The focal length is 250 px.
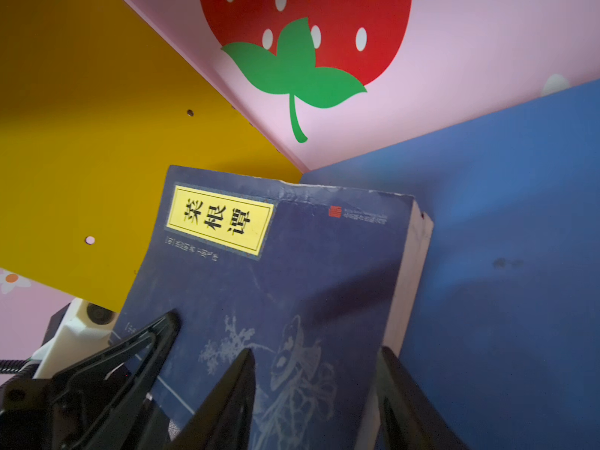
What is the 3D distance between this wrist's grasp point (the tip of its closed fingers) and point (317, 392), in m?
0.021

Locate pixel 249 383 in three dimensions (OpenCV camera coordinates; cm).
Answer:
(-1.7, 5.1, 9.0)

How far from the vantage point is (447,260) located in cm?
11.8

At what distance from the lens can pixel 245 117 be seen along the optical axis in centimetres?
28.1

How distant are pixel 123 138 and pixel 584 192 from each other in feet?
0.942

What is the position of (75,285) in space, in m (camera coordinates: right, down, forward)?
(-0.164, 0.041, 0.197)

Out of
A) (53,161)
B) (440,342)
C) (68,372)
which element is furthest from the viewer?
(53,161)

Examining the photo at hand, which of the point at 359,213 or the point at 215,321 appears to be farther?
the point at 215,321

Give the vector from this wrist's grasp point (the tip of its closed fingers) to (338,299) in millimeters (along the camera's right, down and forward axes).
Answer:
(12, -17, 17)

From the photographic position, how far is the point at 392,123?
0.246m

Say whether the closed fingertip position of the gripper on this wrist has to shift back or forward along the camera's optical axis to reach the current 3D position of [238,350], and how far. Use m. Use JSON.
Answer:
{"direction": "forward", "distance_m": 0.037}

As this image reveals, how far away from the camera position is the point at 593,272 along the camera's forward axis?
0.257ft

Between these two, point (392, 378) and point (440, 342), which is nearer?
point (392, 378)

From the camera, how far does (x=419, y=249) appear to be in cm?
11.9

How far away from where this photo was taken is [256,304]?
0.136 m

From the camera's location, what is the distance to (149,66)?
0.731 ft

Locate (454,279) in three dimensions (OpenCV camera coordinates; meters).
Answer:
(0.071, 0.023, 0.111)

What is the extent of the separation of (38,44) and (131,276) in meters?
0.169

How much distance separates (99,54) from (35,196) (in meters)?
0.112

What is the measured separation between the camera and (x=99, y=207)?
20.4 cm

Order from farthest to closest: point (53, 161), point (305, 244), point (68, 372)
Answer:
1. point (53, 161)
2. point (68, 372)
3. point (305, 244)

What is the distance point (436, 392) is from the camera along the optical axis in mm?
95

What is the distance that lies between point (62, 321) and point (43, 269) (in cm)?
4.6

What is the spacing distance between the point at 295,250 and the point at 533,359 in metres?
0.099

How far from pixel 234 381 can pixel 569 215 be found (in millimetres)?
133

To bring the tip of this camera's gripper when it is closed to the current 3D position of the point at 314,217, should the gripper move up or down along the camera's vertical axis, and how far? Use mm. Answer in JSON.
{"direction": "up", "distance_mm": 52}

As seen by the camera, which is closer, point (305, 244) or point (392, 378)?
point (392, 378)
